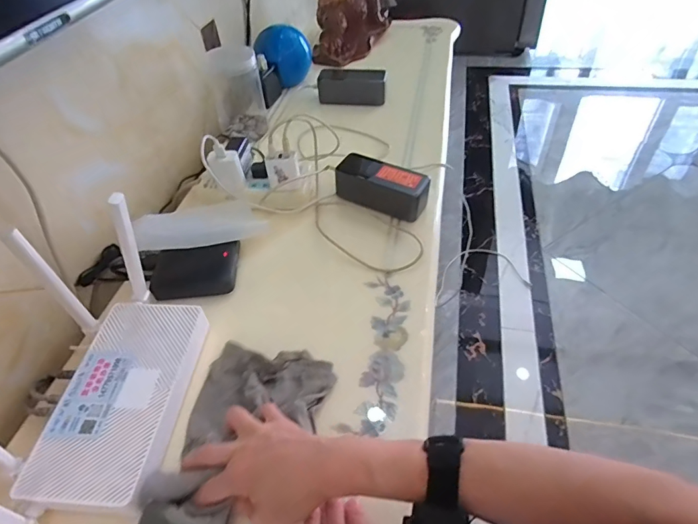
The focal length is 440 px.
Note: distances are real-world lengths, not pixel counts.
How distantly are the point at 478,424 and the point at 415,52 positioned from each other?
0.882 metres

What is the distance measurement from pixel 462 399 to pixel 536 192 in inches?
31.81

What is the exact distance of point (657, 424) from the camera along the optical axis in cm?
93.8

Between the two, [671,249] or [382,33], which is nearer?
[382,33]

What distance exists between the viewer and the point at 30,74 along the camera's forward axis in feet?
1.540

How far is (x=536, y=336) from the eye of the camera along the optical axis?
1.078 metres

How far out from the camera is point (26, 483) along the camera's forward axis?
0.367m

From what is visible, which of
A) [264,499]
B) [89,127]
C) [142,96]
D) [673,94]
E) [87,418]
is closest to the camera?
[264,499]

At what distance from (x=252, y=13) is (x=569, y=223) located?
102.0 centimetres

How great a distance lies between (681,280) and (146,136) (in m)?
1.279

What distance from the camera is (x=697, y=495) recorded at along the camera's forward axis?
0.245m

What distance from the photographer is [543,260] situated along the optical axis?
1241mm

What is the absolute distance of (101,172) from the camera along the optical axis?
0.591 meters

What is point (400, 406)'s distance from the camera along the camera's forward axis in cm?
43.4

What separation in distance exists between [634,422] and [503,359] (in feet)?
0.959

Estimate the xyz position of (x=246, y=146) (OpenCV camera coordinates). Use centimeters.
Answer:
(-15.6, -17.7, 66.8)

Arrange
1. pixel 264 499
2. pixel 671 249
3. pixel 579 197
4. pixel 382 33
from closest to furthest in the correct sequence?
pixel 264 499, pixel 382 33, pixel 671 249, pixel 579 197

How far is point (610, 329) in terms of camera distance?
107.4 centimetres

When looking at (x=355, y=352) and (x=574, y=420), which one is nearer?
(x=355, y=352)

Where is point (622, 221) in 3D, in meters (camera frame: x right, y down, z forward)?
(0.866, -0.129, 1.383)

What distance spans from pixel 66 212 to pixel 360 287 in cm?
37.2

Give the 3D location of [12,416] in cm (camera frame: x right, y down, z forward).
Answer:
(-36.8, 16.9, 47.8)

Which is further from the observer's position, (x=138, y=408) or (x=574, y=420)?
(x=574, y=420)
